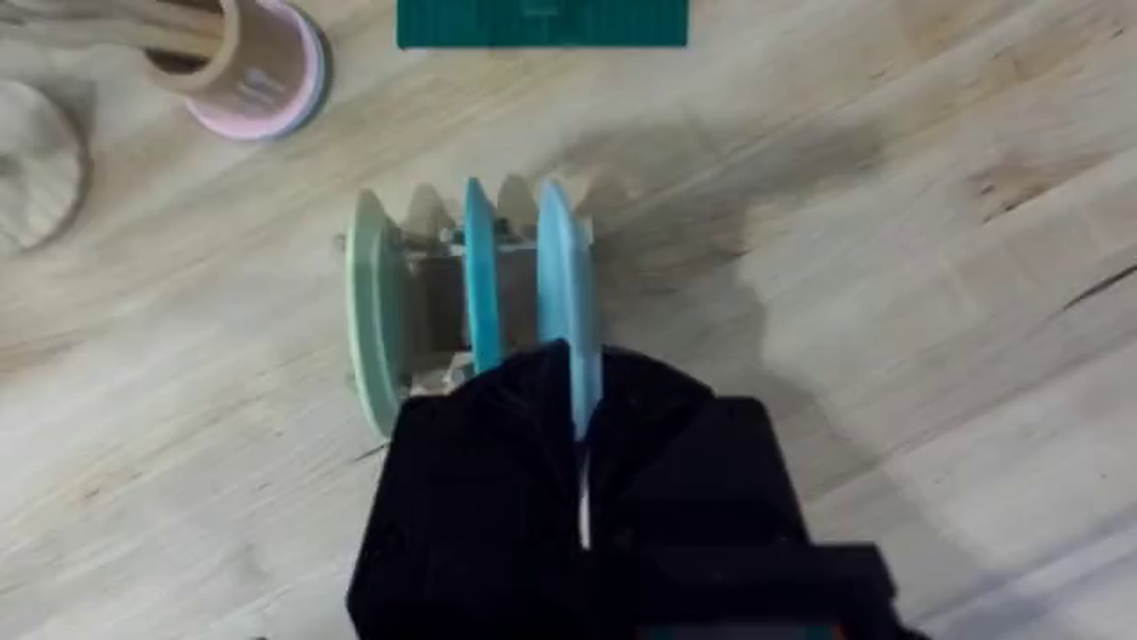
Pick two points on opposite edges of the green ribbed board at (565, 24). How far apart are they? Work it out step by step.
Actual size ≈ 15.9 cm
Edge pixels: (398, 24), (686, 24)
Size in pixels = 686 − 398 = 288 px
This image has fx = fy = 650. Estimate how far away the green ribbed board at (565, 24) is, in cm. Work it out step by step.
Depth = focal length × actual size ÷ size in pixels = 650 × 15.9 ÷ 288 = 35.9 cm
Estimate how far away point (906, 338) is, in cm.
35.2
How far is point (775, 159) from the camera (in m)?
0.353
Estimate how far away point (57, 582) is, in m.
0.387
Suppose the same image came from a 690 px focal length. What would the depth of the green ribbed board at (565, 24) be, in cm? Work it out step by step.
Depth = focal length × actual size ÷ size in pixels = 690 × 15.9 ÷ 288 = 38.1 cm
